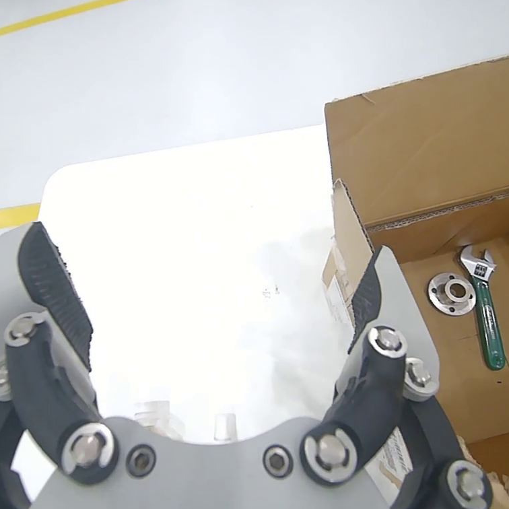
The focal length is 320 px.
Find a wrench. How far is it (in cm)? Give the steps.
Position in the image: (486, 320)
Opposite edges: (476, 257), (504, 366)
Apparent size = √((504 − 476)² + (366 − 257)²) = 113 px
Physical size ≈ 13.6 cm
Depth = focal length × physical size ÷ apparent size = 320 × 13.6 ÷ 113 = 38.5 cm
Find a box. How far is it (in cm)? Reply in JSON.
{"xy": [481, 147], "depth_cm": 27.2}
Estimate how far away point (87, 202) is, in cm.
57.5
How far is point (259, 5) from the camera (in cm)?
164.4
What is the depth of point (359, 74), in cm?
135.9
